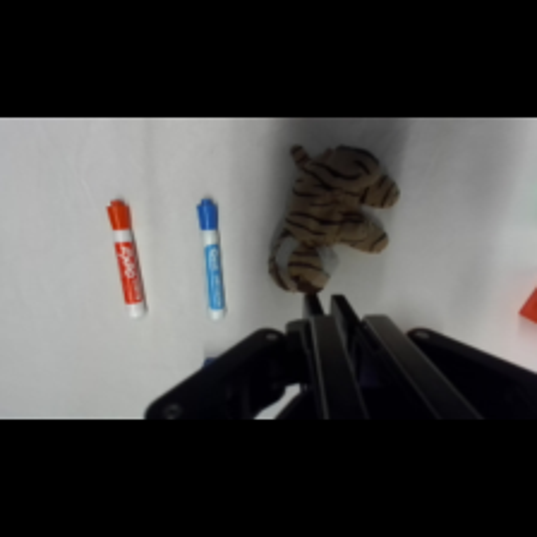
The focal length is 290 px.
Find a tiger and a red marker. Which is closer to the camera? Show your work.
Tiger: at (327, 214), depth ~ 23.9 cm
Red marker: at (125, 257), depth ~ 29.7 cm
Depths: 23.9 < 29.7
Answer: tiger
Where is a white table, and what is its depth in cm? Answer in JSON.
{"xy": [456, 192], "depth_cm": 27.6}
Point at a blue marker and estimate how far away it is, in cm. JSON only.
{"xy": [212, 257], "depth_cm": 29.0}
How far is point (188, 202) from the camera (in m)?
0.291
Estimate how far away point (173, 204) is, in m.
0.292
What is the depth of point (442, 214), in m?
0.281
